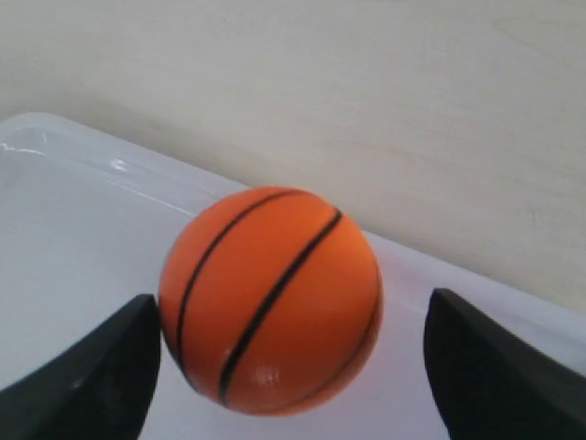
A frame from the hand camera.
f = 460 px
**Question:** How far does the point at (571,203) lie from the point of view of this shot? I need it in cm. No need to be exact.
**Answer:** 15

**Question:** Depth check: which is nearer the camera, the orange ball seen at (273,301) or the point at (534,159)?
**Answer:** orange ball seen at (273,301)

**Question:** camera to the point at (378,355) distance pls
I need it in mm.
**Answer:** 146

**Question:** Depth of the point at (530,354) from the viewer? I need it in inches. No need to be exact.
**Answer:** 3

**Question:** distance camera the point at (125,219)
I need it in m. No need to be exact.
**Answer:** 0.18

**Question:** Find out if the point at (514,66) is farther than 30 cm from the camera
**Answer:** no

